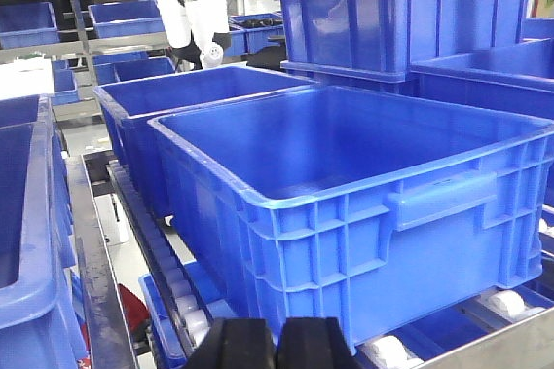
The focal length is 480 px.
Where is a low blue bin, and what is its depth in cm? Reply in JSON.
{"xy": [483, 78], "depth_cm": 70.7}
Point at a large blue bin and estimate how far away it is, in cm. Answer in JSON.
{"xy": [315, 213], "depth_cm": 34.8}
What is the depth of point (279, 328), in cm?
40.5
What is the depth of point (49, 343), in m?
0.261
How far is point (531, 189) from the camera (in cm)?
45.3
